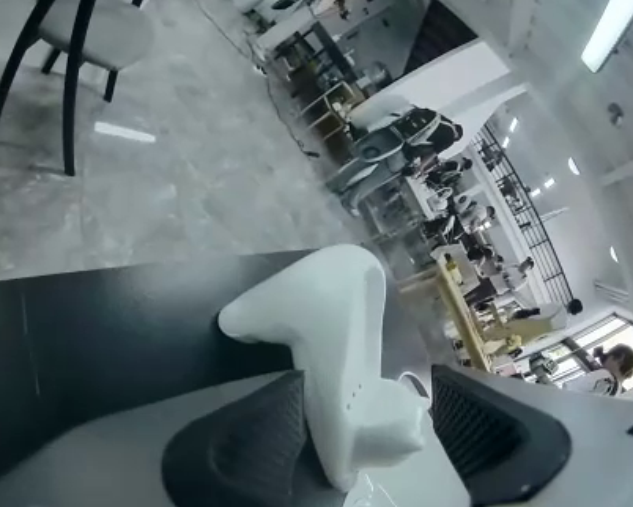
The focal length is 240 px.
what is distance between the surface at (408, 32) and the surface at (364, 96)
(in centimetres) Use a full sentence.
Measured point to point, the surface at (408, 32) and the surface at (364, 96) are 198.6cm apart.
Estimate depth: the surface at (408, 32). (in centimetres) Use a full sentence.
In camera coordinates, the surface at (408, 32) has a depth of 325.0cm.
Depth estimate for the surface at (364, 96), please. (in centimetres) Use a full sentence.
Relative to the camera, the surface at (364, 96) sits at a depth of 319.9cm.
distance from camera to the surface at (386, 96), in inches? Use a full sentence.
The surface at (386, 96) sits 113.8in from the camera.
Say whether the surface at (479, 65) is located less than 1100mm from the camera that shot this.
no
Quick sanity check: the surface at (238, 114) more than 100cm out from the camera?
yes
